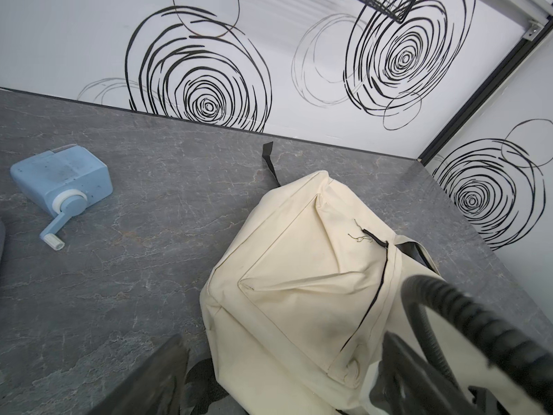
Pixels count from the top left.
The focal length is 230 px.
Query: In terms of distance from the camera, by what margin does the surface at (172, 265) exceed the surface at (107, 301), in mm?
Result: 49 mm
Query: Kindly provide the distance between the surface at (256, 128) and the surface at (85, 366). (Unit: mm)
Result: 547 mm
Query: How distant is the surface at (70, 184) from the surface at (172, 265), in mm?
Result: 155 mm
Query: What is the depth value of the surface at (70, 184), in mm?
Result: 301 mm
